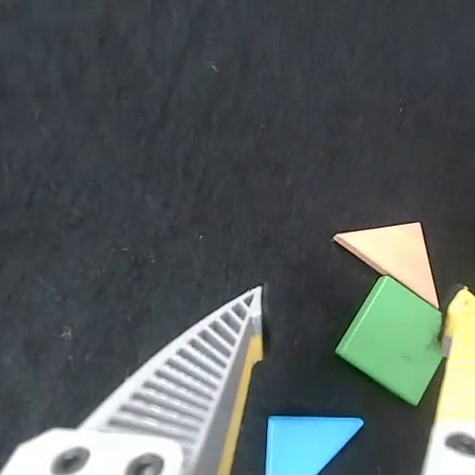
Seen by the camera, which item is not farther left, the green square or the blue triangle at column 304, row 444?
=> the green square
Which direction, left or right, would the green square need to go to end up on the other side of the blue triangle at column 304, row 444 as seen by the camera?
=> left
Measuring distance in pixels from the image's bottom edge, which of the blue triangle at column 304, row 444 or the tan triangle at column 394, row 249 is closer?
=> the blue triangle
